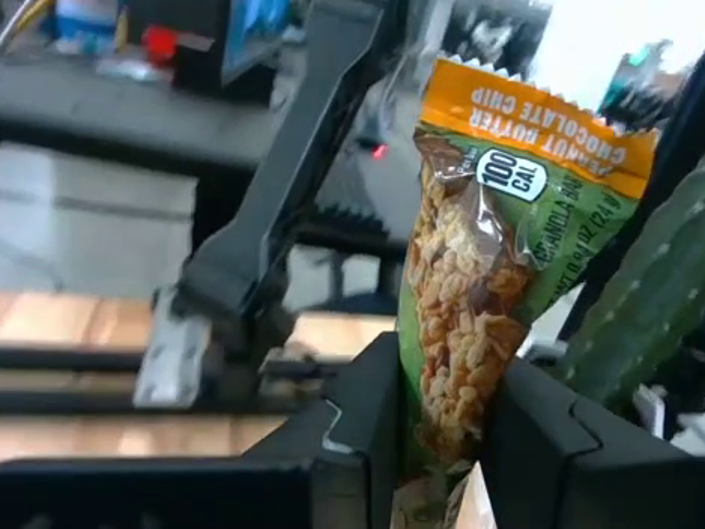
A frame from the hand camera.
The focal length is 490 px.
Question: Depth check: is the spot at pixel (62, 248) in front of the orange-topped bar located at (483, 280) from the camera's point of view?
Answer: no

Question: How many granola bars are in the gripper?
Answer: Just one

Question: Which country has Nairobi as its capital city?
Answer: Nairobi is the capital of Kenya.

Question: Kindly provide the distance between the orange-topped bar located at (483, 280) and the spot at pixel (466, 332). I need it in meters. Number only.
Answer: 0.009

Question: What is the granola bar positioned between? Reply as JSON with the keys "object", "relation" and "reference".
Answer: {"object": "granola bar", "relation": "between", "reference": "black gripper jaws"}

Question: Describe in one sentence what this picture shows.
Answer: A wrapped snack is held between the dark jaws of a gripper, with a robot arm and a cluttered workspace blurred in the background.

